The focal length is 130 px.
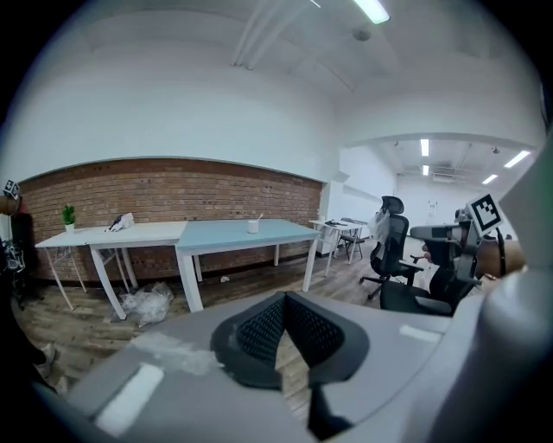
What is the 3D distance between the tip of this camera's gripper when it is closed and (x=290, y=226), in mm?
1255

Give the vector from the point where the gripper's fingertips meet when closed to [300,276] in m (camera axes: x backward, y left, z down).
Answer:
(-1.563, -0.291, 0.639)

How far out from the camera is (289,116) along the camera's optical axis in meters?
1.404

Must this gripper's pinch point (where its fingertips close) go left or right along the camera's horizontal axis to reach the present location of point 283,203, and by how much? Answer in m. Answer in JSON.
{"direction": "right", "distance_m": 0.075}

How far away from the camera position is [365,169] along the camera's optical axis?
8.677 ft

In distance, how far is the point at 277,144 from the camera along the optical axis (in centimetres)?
142.5

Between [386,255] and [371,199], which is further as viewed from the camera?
[371,199]

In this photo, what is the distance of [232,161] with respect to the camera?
1224 millimetres

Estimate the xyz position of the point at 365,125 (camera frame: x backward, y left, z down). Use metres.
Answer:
(-1.413, -1.287, -1.467)

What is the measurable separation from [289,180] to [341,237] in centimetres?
144.5

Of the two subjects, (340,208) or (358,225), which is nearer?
(358,225)

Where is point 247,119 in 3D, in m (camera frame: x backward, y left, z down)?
(-1.171, 0.330, -1.144)

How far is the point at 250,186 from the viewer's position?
4.956 feet

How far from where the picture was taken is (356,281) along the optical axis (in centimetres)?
154.3

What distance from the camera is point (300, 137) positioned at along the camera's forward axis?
1558mm

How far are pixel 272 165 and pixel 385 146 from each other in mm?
3694

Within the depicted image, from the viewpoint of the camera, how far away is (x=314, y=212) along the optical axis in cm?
217.2

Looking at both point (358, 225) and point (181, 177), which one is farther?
point (358, 225)

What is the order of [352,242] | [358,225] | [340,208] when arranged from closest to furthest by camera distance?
[358,225] < [352,242] < [340,208]

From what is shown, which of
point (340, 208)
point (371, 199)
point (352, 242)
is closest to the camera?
point (352, 242)

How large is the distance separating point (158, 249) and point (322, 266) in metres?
2.191

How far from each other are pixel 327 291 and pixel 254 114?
217.8cm

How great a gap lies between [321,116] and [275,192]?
149.2cm

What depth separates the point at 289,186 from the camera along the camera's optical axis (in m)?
1.810

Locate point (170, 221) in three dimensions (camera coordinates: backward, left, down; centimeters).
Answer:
(-112.8, 111.2, -4.1)

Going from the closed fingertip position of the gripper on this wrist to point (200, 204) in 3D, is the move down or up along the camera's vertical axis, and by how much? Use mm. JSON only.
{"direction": "up", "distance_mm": 272}

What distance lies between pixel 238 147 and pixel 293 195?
992 millimetres
